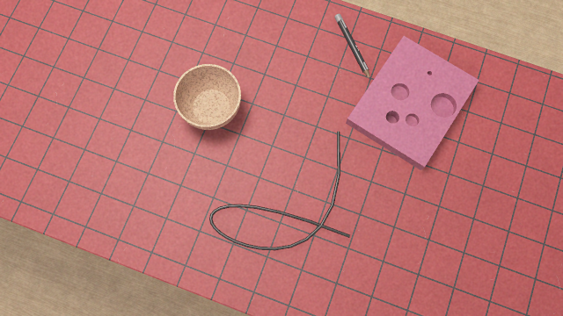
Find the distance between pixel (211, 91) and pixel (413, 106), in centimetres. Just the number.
33.0

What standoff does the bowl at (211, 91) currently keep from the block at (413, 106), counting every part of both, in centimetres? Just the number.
17.2

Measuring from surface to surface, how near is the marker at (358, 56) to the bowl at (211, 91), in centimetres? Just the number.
20.7

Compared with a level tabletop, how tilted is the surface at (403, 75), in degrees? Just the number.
0

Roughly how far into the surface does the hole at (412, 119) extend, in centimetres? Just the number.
1.2

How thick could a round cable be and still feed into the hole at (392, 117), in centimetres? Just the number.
2.2

